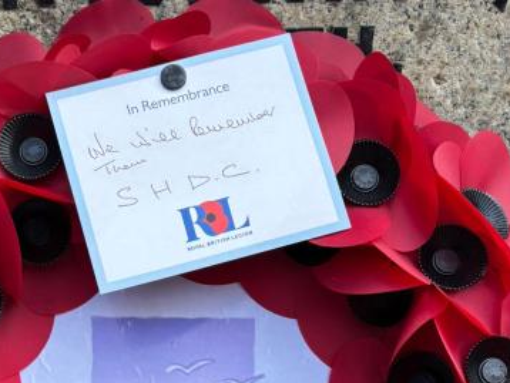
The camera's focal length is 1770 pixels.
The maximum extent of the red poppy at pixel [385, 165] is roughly 9.6 centimeters.
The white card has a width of 12.5 centimeters.
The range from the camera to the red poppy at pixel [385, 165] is 87.4 centimeters.
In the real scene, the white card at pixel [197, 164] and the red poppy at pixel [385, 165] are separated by 9.4 centimeters, point to point.
